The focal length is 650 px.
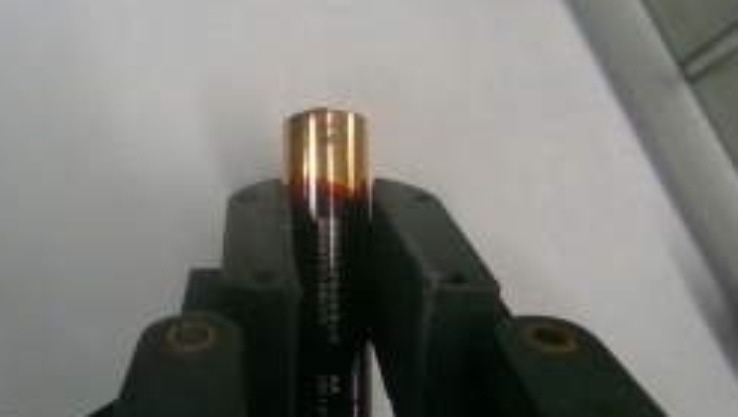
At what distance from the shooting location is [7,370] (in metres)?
0.12

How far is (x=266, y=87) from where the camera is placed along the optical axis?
144 millimetres

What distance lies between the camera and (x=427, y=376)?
73mm

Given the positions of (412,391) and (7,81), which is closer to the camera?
(412,391)

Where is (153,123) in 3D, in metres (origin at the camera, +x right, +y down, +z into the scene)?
(-0.048, -0.019, 0.139)

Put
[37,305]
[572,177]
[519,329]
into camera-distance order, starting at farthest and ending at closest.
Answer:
[572,177] > [37,305] > [519,329]

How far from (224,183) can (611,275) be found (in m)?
0.08

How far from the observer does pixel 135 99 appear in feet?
0.46

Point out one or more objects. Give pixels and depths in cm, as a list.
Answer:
- battery [325, 278]: 9.0 cm

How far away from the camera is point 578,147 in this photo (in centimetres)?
15.0

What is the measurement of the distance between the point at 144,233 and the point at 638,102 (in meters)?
0.11

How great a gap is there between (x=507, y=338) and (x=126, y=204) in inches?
3.69

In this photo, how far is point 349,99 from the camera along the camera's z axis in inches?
5.73

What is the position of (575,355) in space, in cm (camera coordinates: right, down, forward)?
(2.0, 1.5, 6.8)

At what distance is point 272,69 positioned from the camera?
145mm

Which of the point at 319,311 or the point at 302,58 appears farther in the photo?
the point at 302,58

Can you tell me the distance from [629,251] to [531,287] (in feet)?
0.07

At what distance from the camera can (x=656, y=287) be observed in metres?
0.14
